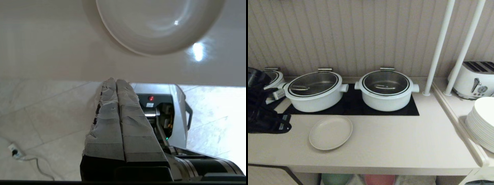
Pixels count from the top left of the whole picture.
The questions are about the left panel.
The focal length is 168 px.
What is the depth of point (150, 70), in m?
0.299
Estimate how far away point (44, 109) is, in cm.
127.7
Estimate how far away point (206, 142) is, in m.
1.437
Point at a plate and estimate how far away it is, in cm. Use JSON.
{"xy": [158, 25], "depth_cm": 28.0}
